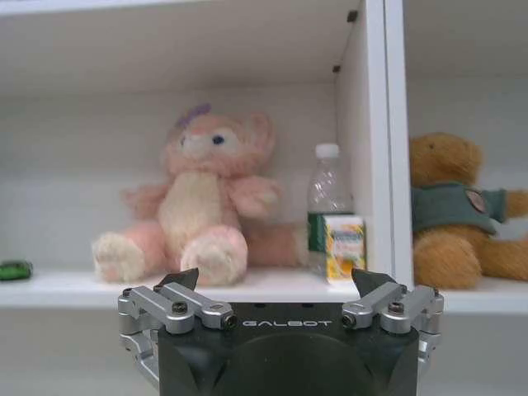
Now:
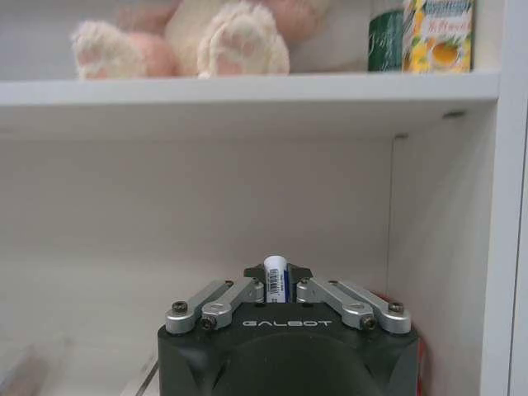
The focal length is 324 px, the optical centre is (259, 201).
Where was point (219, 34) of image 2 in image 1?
[195, 256]
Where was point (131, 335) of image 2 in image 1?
out of view
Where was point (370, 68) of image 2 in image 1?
[309, 246]
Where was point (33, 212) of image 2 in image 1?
[43, 332]
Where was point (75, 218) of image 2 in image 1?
[80, 336]
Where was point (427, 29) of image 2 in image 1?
[336, 250]
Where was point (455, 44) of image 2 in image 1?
[353, 260]
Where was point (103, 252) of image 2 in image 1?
[103, 366]
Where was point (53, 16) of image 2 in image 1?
[69, 173]
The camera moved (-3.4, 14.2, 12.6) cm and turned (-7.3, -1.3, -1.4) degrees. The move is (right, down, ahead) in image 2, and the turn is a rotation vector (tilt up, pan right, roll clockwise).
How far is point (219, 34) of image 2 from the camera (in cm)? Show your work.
Match in image 1: (195, 256)
Lens distortion: small
Corrected for the turn = (195, 256) rotated by (7.3, 1.3, 1.4) degrees = (203, 213)
Parallax in y = 213 - 34 = 179 px
Pixels from centre = 213 - 201 = 12 px
Depth = (focal length × move down - pixels from centre × move ahead) / parallax = (324 × 14.2 - 12 × 12.6) / 179 = (4600.8 - 151.2) / 179 = 4449.6 / 179 = 24.9 cm
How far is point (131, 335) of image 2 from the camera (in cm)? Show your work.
Match in image 1: out of view, so can't triangulate
Depth by eye ≈ 51.7 cm
